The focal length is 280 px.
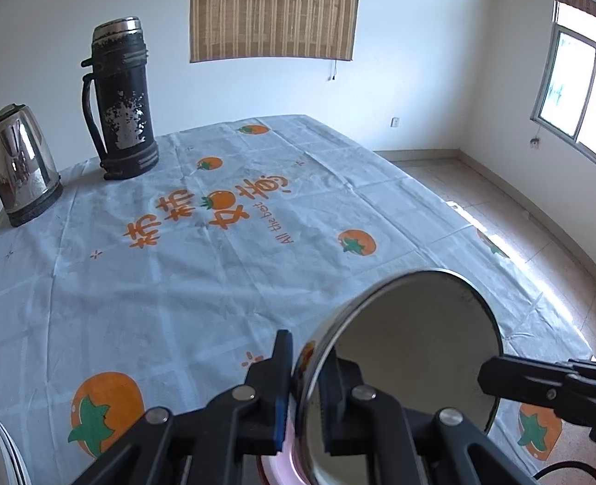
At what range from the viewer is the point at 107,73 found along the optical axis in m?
0.355

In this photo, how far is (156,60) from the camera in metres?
1.294

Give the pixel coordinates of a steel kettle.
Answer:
(22, 168)

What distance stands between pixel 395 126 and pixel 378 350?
273.5 cm

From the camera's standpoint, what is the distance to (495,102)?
2.330 metres

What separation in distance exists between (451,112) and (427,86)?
0.558m

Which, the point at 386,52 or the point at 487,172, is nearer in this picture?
the point at 386,52

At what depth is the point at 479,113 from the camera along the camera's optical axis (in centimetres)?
256.9

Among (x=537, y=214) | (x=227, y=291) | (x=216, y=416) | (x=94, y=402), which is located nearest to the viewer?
(x=216, y=416)

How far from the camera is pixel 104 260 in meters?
0.323

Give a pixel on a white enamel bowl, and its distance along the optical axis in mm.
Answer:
[410, 334], 124 mm

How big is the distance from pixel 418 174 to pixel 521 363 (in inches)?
107.12

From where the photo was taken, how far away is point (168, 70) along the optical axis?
1372 millimetres

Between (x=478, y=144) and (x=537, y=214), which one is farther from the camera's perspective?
(x=478, y=144)

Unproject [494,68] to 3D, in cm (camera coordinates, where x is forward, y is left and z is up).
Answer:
(215.6, -217.8, 203.8)

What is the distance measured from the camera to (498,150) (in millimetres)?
2503

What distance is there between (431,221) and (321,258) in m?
0.223

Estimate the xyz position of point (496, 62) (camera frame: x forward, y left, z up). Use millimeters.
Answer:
(2096, -2183, 2096)

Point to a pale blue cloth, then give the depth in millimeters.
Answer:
(202, 284), 309 millimeters

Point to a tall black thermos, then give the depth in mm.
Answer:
[122, 99], 401 mm

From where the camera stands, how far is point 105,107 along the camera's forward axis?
0.399m
